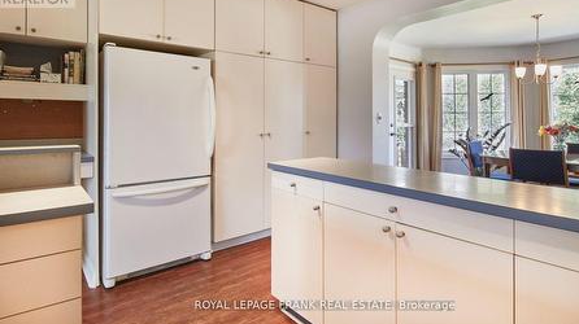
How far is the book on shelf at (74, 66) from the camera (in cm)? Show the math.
Edges: (73, 50), (73, 84)
Physical size ≈ 25.0 cm
Apparent size = 84 - 50 = 34 px
Focal length ≈ 350 px
Distance = focal length × physical size / apparent size = 350 × 25.0 / 34 = 257.4 cm
